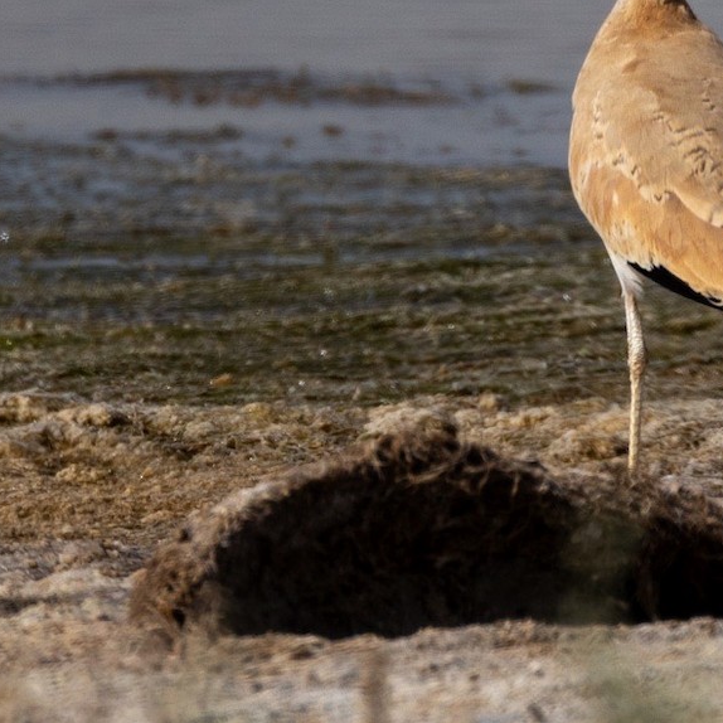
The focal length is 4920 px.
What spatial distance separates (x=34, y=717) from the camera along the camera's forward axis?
692 cm

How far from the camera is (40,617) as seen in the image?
996 centimetres

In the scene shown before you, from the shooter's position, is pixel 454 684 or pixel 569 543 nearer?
pixel 454 684

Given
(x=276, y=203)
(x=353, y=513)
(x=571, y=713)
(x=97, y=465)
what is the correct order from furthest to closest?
(x=276, y=203), (x=97, y=465), (x=353, y=513), (x=571, y=713)

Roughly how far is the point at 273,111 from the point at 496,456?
1178 cm

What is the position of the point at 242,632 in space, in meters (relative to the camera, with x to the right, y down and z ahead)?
(-0.23, 0.52, 9.41)

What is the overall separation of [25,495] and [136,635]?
11.4 feet

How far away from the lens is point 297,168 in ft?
66.6

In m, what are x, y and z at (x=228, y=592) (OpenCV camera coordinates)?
(-0.26, 0.44, 9.48)

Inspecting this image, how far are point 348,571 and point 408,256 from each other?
805cm

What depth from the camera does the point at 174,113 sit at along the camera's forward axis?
21.8m

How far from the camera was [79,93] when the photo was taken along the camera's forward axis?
22.4 meters

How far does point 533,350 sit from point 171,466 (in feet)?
9.27

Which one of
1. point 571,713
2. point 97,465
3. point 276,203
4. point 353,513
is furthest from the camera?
point 276,203

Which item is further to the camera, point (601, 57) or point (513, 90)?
point (513, 90)

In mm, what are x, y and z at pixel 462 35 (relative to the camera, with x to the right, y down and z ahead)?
(498, -1601, 24148)

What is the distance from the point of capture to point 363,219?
62.0ft

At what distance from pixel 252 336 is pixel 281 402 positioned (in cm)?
145

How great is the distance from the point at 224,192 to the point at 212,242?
4.15 feet

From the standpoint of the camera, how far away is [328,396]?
1507cm

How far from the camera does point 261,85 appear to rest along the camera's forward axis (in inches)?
886

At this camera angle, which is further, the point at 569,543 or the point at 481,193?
the point at 481,193

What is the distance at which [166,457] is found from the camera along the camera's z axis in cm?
1360
